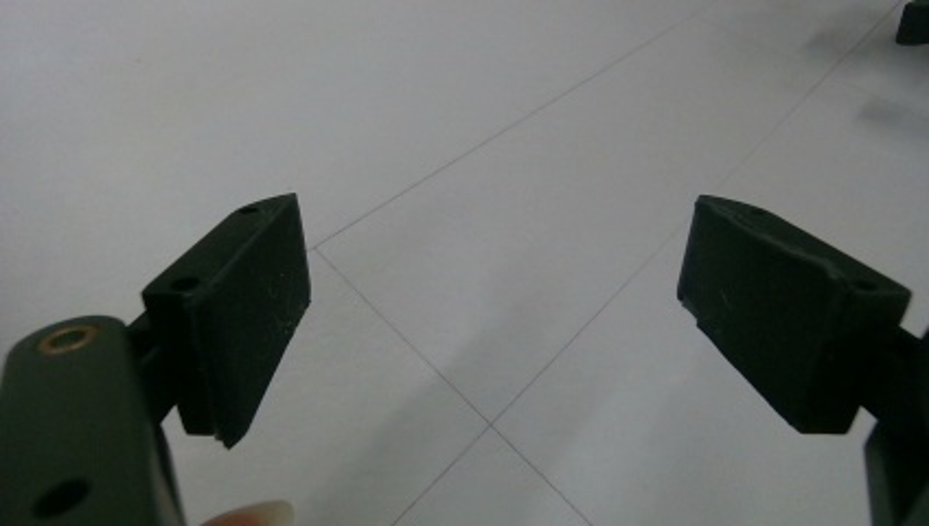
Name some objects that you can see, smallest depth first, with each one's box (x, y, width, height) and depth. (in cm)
black plastic part: [0, 318, 184, 208]; 5.7 cm
black plastic part: [142, 195, 167, 252]; 8.2 cm
black plastic part: [677, 195, 232, 239]; 8.3 cm

